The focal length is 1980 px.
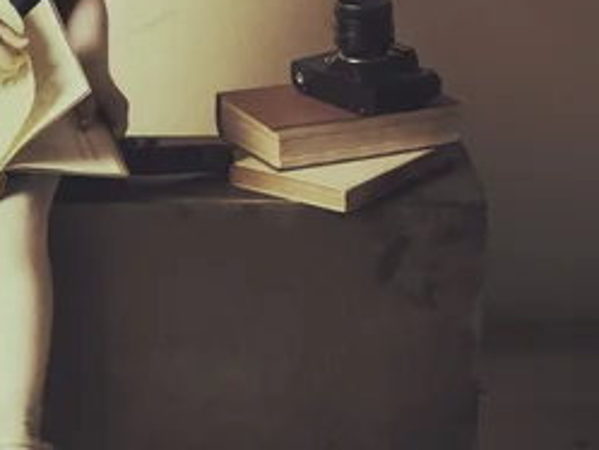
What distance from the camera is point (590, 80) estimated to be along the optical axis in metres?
2.42

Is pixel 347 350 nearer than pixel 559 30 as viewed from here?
Yes

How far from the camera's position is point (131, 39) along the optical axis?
2356 millimetres

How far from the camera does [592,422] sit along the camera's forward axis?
2317 millimetres

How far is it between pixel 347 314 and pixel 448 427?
0.15m

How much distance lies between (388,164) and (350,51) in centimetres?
12

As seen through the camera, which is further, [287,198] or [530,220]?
[530,220]

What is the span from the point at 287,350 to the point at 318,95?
0.84ft

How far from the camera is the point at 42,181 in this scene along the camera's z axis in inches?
71.9

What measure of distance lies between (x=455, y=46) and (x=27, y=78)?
2.41 ft

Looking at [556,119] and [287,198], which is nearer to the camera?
[287,198]

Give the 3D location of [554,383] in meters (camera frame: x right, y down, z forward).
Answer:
(0.31, 0.19, 2.42)

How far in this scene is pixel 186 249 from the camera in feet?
6.14

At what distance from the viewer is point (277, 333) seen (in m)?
1.90

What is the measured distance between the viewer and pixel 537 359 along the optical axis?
2484 millimetres

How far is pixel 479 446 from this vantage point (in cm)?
224

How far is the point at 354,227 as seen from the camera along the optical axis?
187cm

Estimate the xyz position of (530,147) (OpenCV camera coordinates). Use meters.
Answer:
(0.28, -0.09, 2.45)

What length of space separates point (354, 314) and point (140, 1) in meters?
0.61

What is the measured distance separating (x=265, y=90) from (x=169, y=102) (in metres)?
0.42

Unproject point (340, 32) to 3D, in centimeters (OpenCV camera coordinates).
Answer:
(4, -19, 193)
